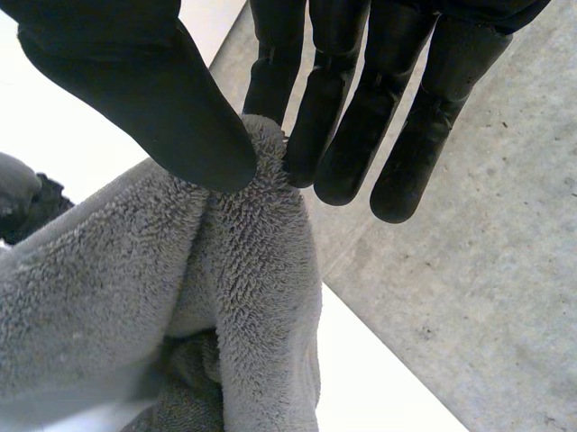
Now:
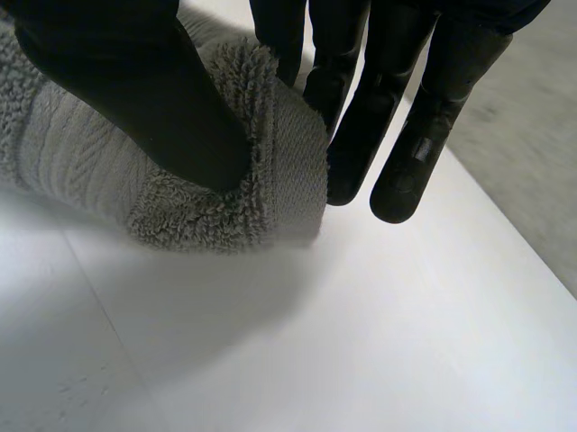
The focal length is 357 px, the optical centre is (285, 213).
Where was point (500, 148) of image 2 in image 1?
[443, 363]
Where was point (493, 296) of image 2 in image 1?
out of view
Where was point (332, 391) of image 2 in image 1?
out of view
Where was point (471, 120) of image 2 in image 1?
[415, 338]
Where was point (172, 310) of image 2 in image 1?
out of view
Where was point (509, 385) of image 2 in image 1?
out of view
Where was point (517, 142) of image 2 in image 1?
[454, 358]
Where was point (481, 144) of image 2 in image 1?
[427, 358]
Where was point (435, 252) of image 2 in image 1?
out of view
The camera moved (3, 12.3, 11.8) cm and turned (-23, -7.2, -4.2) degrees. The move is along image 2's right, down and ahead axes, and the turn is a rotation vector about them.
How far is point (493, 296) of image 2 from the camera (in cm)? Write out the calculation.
Same point in image 1: out of view, so can't triangulate
Estimated depth ≈ 38.3 cm
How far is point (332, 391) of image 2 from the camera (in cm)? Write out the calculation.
Same point in image 1: out of view, so can't triangulate
Estimated depth ≈ 25.8 cm
